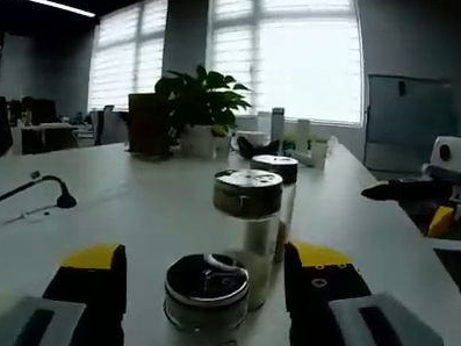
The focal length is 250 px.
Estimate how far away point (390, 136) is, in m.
1.64
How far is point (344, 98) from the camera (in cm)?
206.7
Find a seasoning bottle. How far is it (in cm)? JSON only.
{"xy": [206, 286], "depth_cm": 10.2}
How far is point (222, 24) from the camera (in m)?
2.59
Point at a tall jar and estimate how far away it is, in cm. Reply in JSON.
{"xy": [247, 194], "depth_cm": 16.7}
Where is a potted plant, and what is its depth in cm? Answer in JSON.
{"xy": [203, 100], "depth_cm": 94.1}
